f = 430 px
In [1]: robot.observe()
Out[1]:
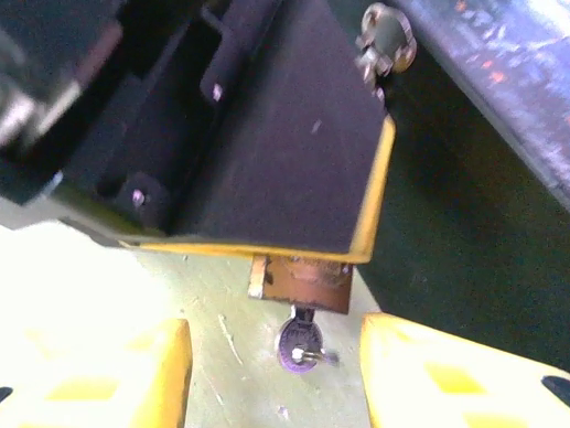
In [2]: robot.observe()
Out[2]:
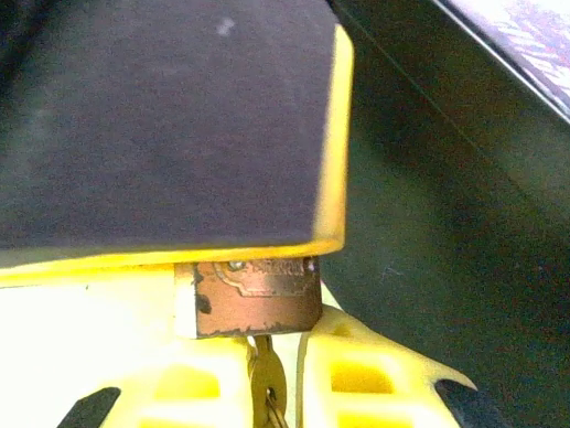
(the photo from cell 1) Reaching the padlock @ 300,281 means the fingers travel 1 centimetre right, 0 centimetres up and 2 centimetres forward.
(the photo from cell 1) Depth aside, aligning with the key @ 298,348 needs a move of 1 centimetre right and 2 centimetres down.
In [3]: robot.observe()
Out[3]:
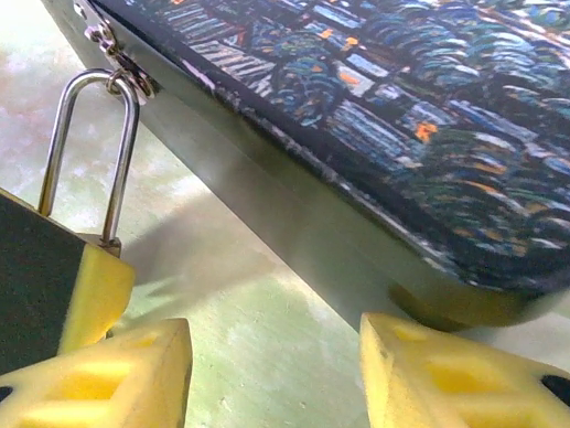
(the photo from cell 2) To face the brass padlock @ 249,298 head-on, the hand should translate 0 centimetres left and 2 centimetres up.
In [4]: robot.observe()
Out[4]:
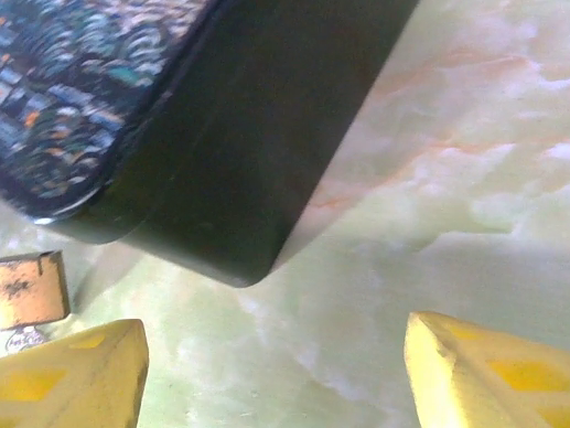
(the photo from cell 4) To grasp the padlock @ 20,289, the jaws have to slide left.
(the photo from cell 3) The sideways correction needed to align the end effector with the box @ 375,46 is 2 centimetres right.
